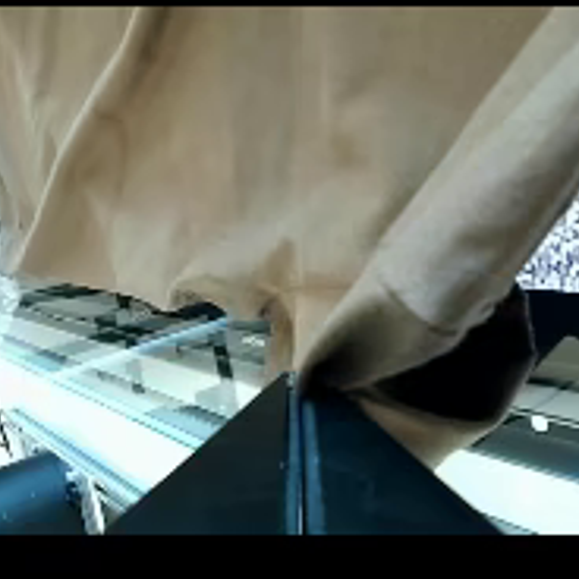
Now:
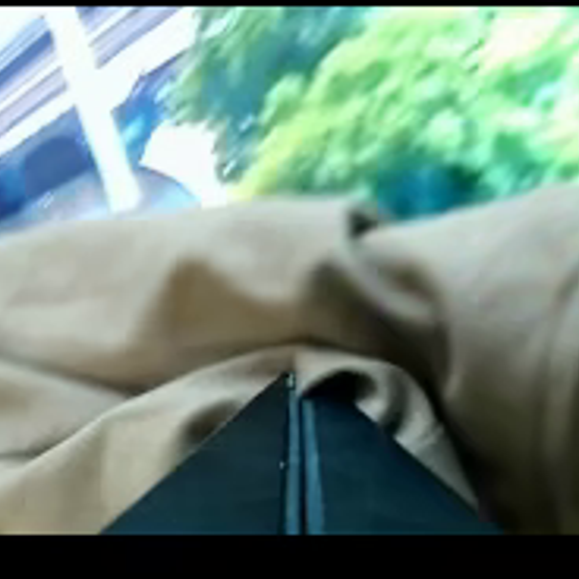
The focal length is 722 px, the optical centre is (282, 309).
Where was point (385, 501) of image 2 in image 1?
on the gripper
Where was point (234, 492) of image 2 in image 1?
on the gripper
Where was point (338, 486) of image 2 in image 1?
on the gripper
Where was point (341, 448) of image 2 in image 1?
on the gripper
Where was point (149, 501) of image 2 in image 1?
on the gripper
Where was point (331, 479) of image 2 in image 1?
on the gripper
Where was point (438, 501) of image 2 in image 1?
on the gripper
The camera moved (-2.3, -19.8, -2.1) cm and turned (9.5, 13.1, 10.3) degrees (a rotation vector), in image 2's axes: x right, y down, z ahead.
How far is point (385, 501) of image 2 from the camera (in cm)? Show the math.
Same point in image 1: it moves with the camera, so can't triangulate
Depth by eye ≈ 10.6 cm
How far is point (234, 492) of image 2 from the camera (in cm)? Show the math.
Same point in image 1: it moves with the camera, so can't triangulate
Depth by eye ≈ 10.8 cm
